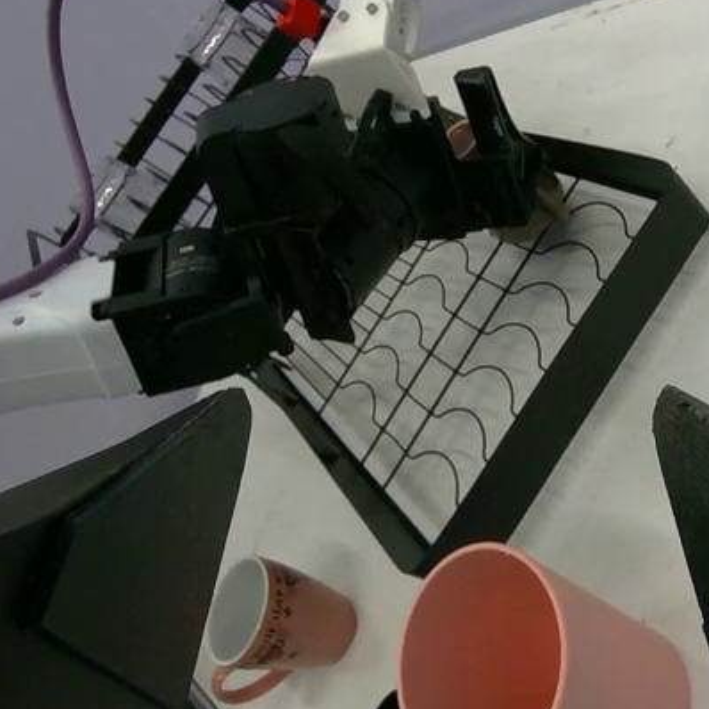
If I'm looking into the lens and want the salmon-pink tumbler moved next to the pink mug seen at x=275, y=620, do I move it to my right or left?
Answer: right
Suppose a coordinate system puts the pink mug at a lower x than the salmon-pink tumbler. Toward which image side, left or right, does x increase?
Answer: right
